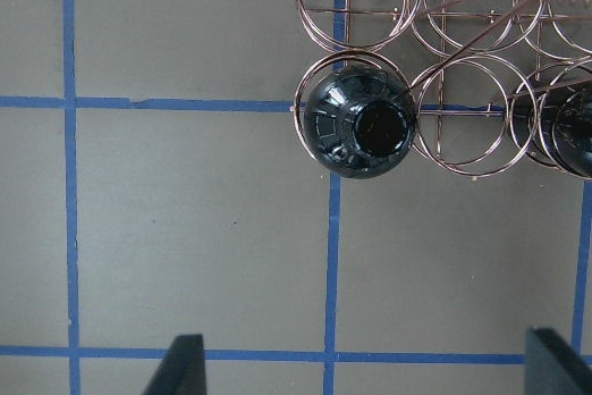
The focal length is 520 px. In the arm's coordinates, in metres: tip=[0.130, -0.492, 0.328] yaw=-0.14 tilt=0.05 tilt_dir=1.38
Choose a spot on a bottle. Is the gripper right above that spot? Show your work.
Bottle: pixel (361, 108)
Where the gripper would land: (335, 195)
Gap right in the image: about 0.006 m
Gap up in the image: about 0.073 m
Image right, in the arm's axes = (cos(yaw), sin(yaw)) = (cos(-0.14), sin(-0.14)) = (0.990, -0.140)
Image up, in the arm's axes = (-sin(yaw), cos(yaw)) = (0.140, 0.990)
Move = gap right * image right + gap up * image up = 0.006 * (0.990, -0.140) + 0.073 * (0.140, 0.990) = (0.016, 0.071) m
New position = tip + move = (0.130, -0.492) + (0.016, 0.071) = (0.146, -0.421) m
Length of the move = sqrt(0.016^2 + 0.071^2) = 0.073 m
Lined up (within 0.02 m)? 0.073 >= 0.02, so no
